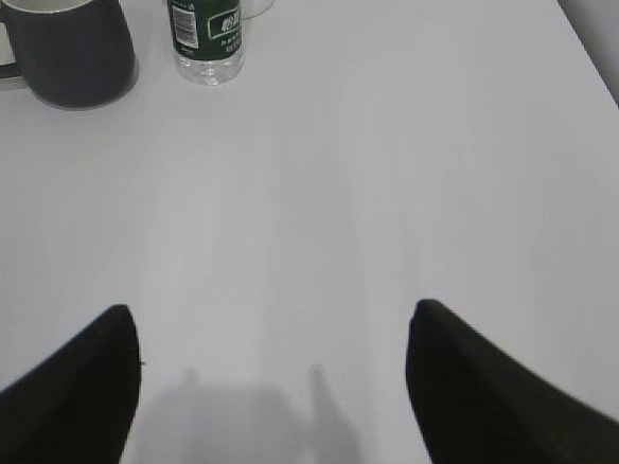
Seen from the camera, the black mug lies at a depth of 36 cm.
Lining the jaws up with the black mug requires a translation of 13 cm to the left and 4 cm up.
